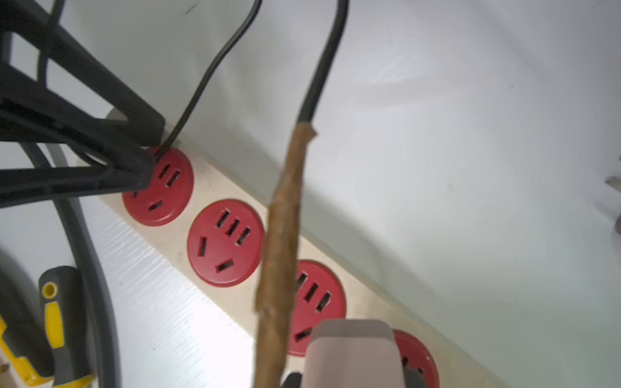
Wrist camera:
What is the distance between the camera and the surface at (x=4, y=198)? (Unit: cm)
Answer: About 12.2 cm.
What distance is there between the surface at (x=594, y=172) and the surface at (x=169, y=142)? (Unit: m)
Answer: Best guess: 0.212 m.
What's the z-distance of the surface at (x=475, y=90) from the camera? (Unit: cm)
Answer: That's 17.2 cm.
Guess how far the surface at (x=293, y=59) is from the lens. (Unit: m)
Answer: Looks like 0.201 m.
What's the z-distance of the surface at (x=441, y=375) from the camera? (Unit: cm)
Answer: Estimated at 13.4 cm.
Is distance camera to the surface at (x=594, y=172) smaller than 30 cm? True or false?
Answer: True
